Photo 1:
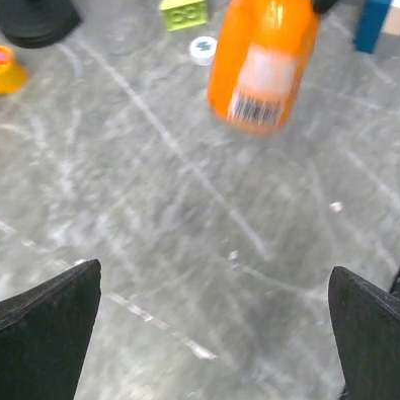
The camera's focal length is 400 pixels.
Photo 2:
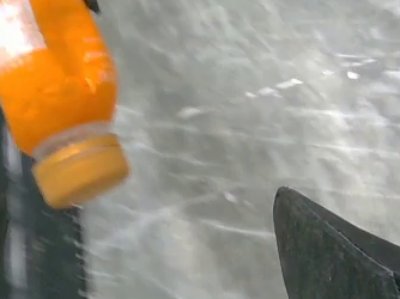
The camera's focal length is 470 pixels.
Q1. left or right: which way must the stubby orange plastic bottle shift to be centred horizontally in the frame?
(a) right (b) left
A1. a

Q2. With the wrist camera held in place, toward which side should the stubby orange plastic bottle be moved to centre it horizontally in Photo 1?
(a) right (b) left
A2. b

